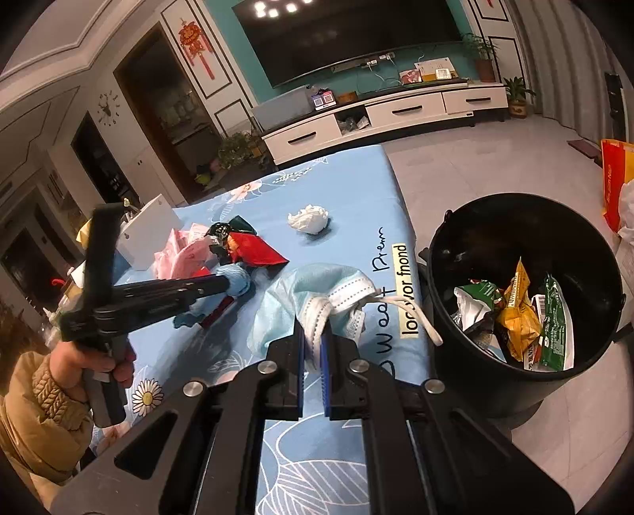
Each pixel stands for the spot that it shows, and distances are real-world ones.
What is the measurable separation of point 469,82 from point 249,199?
197.3cm

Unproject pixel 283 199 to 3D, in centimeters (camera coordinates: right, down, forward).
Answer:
(-5.7, -10.9, 44.8)

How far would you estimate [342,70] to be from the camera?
152.0 cm

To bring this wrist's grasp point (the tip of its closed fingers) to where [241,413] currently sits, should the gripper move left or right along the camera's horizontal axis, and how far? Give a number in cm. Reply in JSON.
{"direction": "left", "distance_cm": 2.2}

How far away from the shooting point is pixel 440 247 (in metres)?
0.221

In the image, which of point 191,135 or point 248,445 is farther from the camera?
point 191,135

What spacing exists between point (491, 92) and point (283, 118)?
1689mm

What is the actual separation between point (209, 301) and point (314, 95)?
1829mm

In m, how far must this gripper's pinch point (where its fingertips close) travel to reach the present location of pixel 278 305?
0.023

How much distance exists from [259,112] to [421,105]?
1.244 meters

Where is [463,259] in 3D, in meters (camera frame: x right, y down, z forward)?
(0.181, 0.002, 0.256)

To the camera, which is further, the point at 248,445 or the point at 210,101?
the point at 210,101

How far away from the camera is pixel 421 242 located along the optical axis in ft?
2.658

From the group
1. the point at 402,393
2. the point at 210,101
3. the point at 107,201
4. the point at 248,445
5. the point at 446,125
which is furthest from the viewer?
the point at 107,201

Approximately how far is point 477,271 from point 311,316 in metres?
0.277

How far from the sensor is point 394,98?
140.0 cm

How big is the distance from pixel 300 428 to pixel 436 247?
0.198 m

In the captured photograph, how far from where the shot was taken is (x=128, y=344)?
163 mm

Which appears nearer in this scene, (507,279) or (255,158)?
(507,279)

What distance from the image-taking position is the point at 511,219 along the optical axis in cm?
22.8

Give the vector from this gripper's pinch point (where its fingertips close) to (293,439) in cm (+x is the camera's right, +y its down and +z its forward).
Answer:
(-1.6, 9.5, 1.2)

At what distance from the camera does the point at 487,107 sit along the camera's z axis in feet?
4.053

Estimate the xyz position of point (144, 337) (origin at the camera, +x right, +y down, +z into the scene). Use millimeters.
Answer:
(-269, 127, 305)

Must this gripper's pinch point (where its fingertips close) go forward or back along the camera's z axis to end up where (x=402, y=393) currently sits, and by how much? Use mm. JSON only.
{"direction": "back", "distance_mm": 60}

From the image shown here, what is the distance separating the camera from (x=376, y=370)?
0.077m

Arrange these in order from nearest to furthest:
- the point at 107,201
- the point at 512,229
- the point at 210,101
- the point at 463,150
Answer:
the point at 512,229 < the point at 463,150 < the point at 210,101 < the point at 107,201

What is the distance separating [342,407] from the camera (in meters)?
0.065
